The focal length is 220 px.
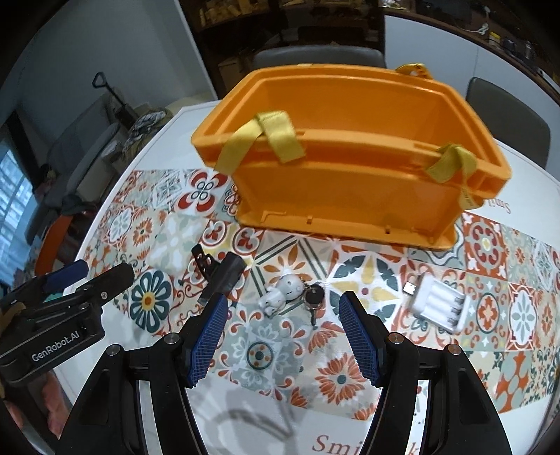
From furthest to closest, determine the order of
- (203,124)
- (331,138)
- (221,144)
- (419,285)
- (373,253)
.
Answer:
(373,253) > (419,285) > (203,124) > (221,144) > (331,138)

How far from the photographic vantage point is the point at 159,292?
26.8 centimetres

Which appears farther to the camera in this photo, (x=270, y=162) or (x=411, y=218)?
(x=411, y=218)

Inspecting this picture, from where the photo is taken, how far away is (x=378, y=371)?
2.51 inches

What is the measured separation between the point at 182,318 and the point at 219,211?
0.533ft

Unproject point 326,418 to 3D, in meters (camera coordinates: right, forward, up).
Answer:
(0.045, 0.166, -0.186)

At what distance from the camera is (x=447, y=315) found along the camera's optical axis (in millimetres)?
181

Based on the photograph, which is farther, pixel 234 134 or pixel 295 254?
pixel 295 254

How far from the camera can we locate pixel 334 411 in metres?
0.168

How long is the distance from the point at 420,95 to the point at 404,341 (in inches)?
11.96

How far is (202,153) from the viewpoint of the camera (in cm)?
17.5

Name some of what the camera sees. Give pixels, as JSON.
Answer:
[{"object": "counter", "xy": [350, 441]}]

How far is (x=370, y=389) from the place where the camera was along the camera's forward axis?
6.80 inches

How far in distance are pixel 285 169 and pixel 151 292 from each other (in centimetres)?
25.8

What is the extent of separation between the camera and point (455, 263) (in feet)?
0.693

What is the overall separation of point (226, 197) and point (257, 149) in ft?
0.591

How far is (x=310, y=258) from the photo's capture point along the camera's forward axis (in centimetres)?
25.4

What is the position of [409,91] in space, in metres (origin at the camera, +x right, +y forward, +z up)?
(0.170, 0.201, 0.202)
